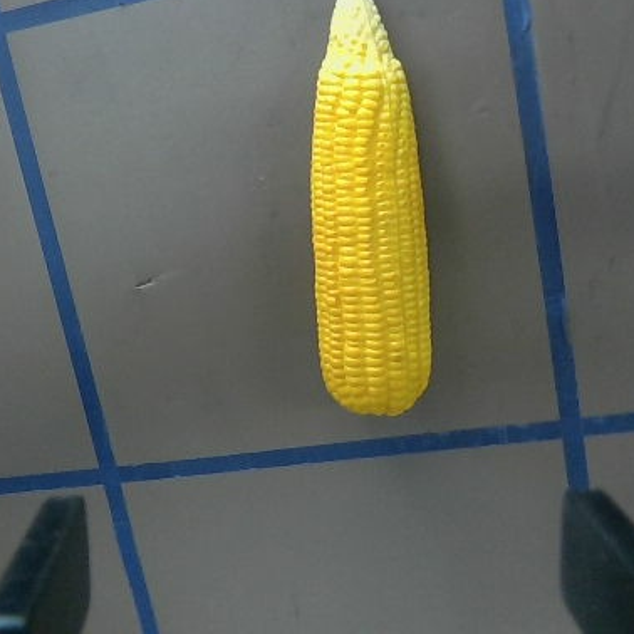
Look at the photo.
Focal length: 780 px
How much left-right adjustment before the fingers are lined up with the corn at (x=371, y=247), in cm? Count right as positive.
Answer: 3.5
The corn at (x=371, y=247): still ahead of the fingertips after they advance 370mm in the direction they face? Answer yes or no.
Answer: no
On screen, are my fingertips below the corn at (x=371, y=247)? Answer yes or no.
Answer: yes
